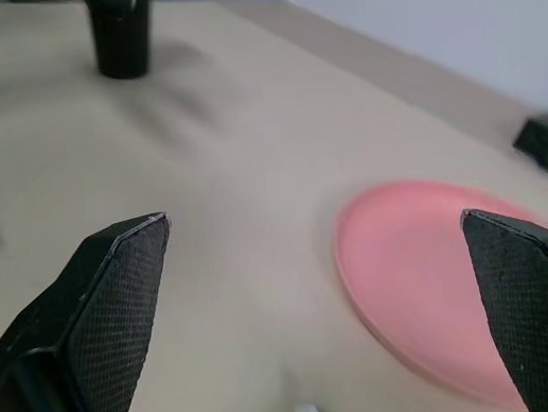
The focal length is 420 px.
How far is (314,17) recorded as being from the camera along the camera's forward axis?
2.758 feet

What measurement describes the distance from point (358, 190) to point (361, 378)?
0.18 m

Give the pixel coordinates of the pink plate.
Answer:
(437, 280)

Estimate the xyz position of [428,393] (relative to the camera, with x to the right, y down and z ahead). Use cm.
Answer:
(8.5, 10.2, 22.9)

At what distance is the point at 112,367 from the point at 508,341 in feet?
0.24

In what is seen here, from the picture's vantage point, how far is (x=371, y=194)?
343 mm

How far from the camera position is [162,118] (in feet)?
1.39

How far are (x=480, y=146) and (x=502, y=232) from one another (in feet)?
1.47

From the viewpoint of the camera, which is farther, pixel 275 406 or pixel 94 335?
pixel 275 406

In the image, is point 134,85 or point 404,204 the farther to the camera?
point 134,85

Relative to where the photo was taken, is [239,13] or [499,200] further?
[239,13]

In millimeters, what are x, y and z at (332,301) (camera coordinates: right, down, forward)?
(38, 61, 272)

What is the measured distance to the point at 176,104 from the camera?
45.3 centimetres

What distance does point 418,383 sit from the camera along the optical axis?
0.764 feet

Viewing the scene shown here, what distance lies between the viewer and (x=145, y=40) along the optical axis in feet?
1.58

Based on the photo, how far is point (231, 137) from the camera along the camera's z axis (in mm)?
414

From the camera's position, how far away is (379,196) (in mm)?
345

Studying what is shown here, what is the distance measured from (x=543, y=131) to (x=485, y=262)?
0.45 m
